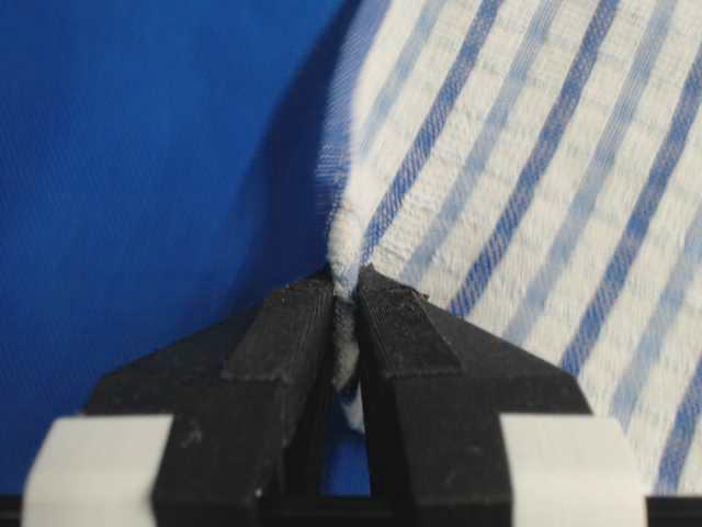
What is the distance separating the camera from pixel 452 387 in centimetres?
8.3

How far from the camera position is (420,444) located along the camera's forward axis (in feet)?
0.242

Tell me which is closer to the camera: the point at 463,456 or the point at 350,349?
the point at 463,456

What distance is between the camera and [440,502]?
66mm

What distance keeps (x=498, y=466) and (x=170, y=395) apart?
0.038 meters

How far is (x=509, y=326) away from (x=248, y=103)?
0.242ft

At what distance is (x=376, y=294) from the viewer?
0.124 m

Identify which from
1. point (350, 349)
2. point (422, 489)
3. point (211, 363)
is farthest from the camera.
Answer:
point (350, 349)

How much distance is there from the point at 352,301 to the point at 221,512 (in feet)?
0.222

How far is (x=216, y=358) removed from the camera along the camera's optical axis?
0.096 meters

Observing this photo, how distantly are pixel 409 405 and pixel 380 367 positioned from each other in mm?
12

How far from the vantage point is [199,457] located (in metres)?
0.071

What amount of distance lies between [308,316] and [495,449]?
0.046 metres

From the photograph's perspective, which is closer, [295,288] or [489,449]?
[489,449]

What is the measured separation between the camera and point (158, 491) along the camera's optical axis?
2.64 inches

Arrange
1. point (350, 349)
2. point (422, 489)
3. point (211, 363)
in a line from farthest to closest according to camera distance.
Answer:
point (350, 349) > point (211, 363) > point (422, 489)

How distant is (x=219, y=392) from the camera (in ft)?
0.272

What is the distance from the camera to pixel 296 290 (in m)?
0.122

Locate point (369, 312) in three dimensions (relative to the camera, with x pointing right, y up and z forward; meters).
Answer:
(0.005, -0.009, 0.113)

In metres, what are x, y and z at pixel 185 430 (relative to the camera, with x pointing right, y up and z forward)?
(-0.016, -0.019, 0.075)

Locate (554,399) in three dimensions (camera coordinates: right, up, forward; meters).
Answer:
(0.025, -0.016, 0.079)
